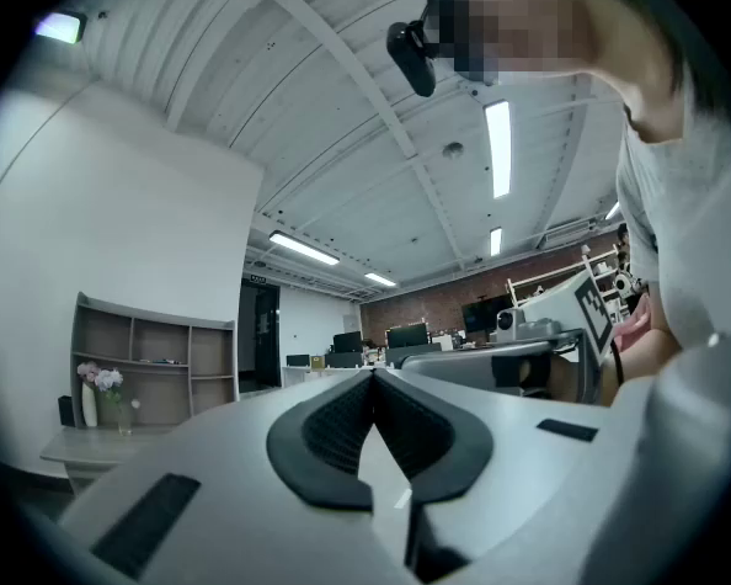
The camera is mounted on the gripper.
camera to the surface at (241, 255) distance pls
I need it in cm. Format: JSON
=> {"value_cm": 124.8}
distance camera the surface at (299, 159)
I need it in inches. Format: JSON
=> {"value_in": 61.0}
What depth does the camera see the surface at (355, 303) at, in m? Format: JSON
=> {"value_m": 5.538}
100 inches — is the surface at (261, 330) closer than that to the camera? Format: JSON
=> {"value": false}
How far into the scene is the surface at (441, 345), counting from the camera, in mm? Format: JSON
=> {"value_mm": 2198}
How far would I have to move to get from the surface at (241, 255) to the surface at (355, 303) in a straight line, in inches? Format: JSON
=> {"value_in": 172.3}
